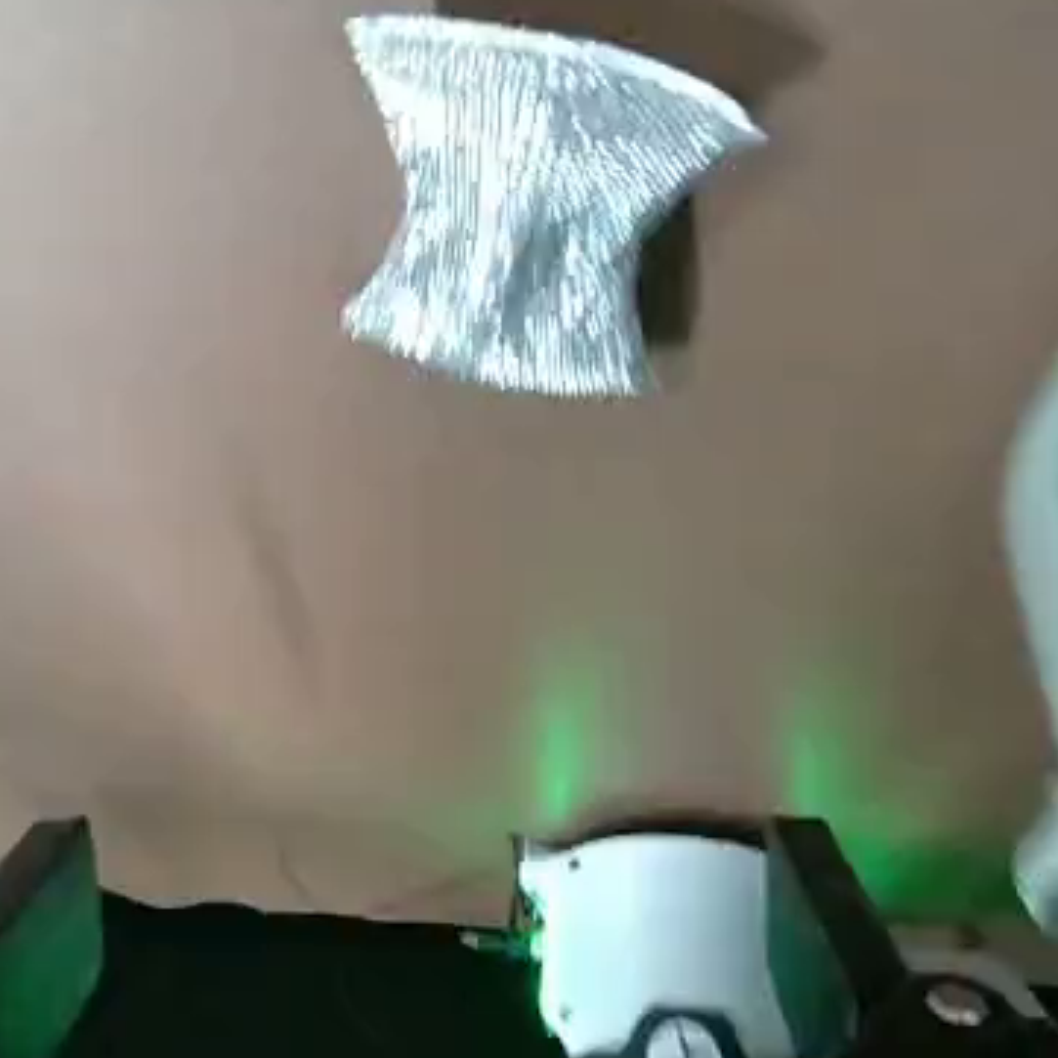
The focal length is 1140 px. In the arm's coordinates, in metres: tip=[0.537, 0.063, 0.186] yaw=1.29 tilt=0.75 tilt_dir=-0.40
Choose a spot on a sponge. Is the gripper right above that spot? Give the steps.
Sponge: pixel (531, 212)
Where the gripper would land: (543, 145)
Error right in the picture ≈ -0.002 m
Error up in the picture ≈ -0.020 m
Picture right, in the arm's axes = (cos(yaw), sin(yaw)) = (cos(1.29), sin(1.29)) = (0.277, 0.961)
Picture up, in the arm's axes = (-sin(yaw), cos(yaw)) = (-0.961, 0.277)
Move = error right · picture right + error up · picture up = -0.002 · (0.277, 0.961) + (-0.020) · (-0.961, 0.277) = (0.019, -0.007) m
Goal = tip + move = (0.537, 0.063) + (0.019, -0.007) = (0.556, 0.056) m
Distance to move = √(0.019² + (-0.007)²) = 0.02025 m
Lined up (within 0.02 m)? 0.02025 ≥ 0.02, so no
